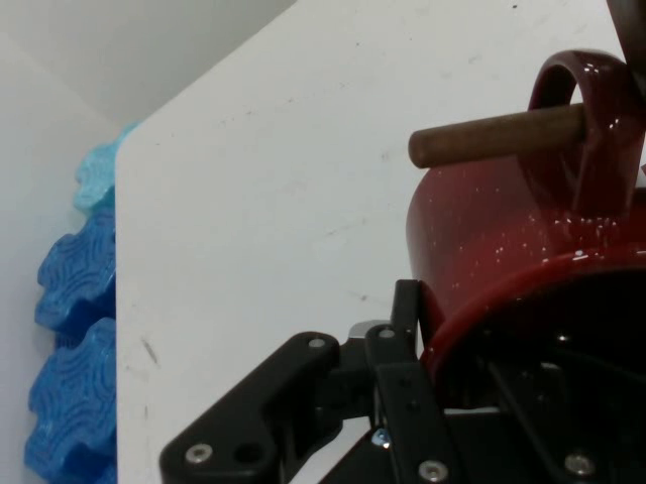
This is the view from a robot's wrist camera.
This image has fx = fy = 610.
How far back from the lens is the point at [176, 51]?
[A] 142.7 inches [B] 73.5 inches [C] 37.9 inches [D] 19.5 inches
C

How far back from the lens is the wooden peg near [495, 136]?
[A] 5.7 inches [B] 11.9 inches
A

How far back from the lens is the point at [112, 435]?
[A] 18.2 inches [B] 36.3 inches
A

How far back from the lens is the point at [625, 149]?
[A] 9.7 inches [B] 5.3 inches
B

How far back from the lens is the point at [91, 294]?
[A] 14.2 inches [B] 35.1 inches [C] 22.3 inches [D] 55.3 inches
C

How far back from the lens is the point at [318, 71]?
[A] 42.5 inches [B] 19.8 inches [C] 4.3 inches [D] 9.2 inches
B

